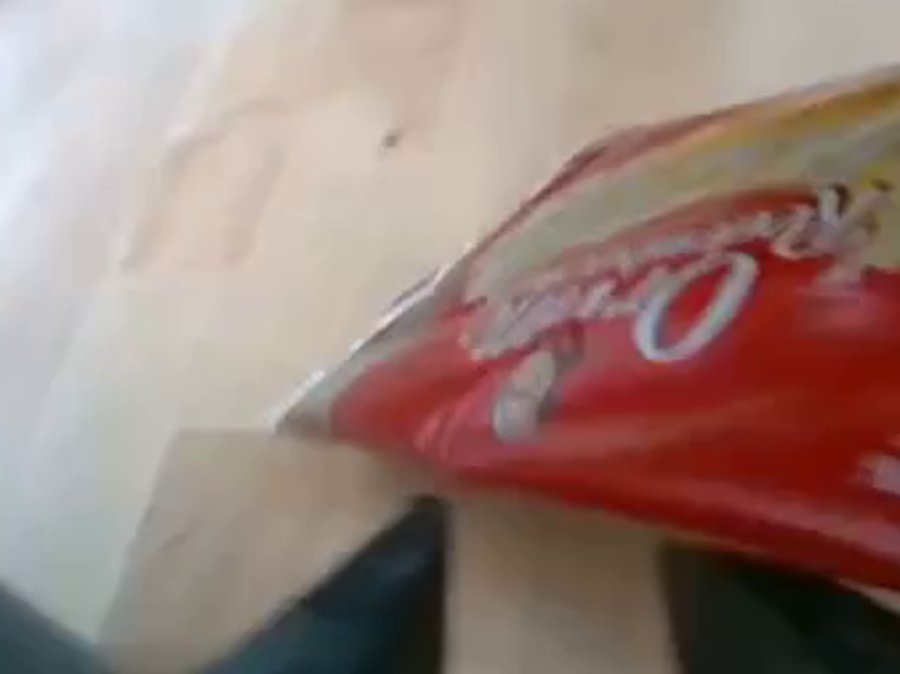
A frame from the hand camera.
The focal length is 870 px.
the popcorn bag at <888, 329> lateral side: right
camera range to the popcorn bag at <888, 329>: 8.5cm
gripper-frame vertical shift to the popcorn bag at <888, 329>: 3.3cm up
